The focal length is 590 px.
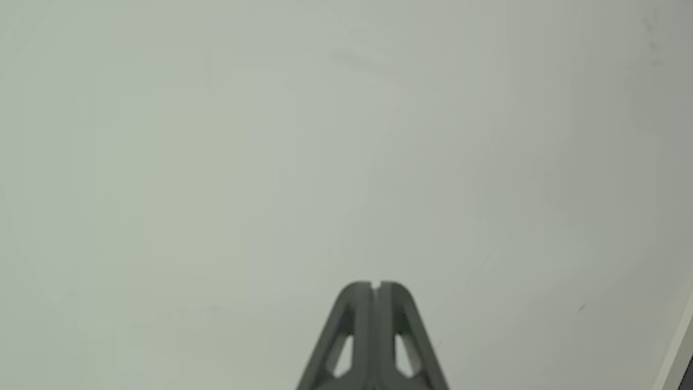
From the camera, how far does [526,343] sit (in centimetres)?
64.3

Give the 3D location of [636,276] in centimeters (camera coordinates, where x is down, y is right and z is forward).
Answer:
(8.8, 31.3, 61.2)

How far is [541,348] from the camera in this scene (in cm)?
64.5

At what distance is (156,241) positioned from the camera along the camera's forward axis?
60.0cm

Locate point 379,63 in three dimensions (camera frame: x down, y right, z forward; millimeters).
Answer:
(-116, 28, 535)

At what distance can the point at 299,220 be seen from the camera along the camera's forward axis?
59.1 centimetres

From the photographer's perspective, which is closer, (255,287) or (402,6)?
(402,6)

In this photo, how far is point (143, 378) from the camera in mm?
664

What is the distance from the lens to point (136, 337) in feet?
2.113

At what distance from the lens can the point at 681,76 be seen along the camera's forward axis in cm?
53.7

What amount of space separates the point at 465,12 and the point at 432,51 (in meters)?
0.042

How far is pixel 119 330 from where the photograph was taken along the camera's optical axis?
64.0 centimetres

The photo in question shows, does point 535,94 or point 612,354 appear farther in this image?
point 612,354

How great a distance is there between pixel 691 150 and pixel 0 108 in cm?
65.0

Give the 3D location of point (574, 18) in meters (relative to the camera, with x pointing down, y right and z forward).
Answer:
(-0.154, 0.198, 0.520)

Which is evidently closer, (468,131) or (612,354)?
(468,131)

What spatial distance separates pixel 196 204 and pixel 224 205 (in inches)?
1.09

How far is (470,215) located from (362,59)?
18.5 cm

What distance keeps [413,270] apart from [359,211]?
3.42 inches

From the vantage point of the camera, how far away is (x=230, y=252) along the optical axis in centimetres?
60.5

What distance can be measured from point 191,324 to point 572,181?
428 millimetres
